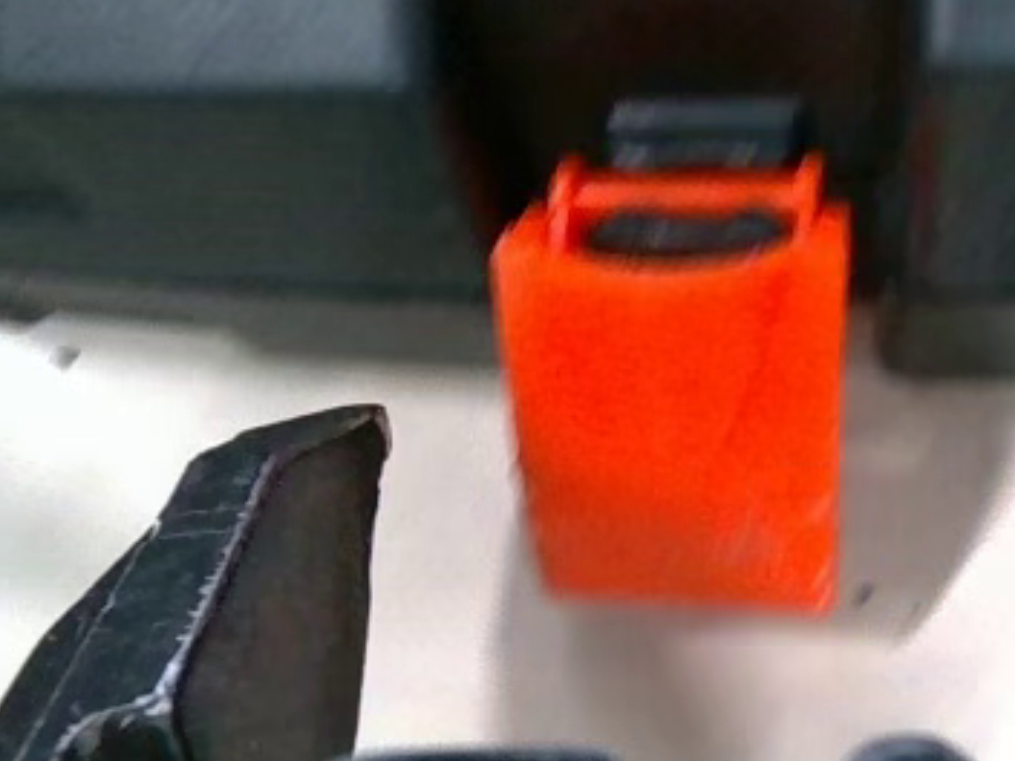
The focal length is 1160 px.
Whats the length of the orange latch
1.4 inches
Does the orange latch surpass 1.7 inches in width? Answer yes or no.
no
